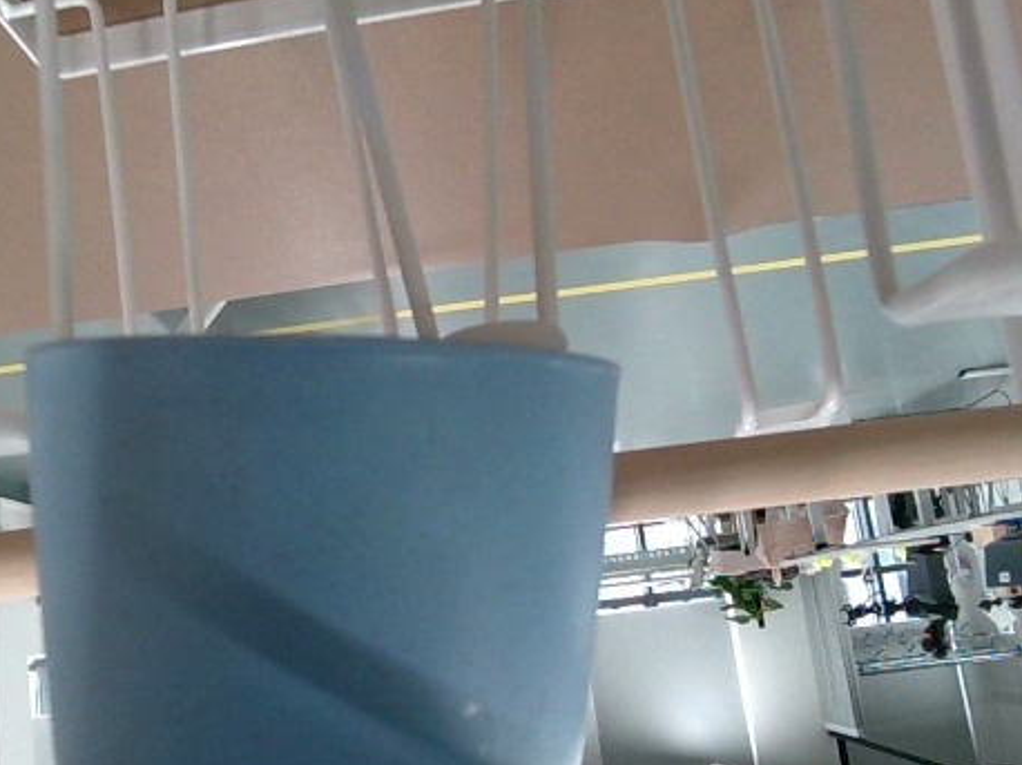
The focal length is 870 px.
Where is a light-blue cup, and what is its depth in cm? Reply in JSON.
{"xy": [315, 667], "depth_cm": 8.5}
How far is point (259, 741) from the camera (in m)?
0.087
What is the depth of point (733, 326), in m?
0.253
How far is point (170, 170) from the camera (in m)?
0.340
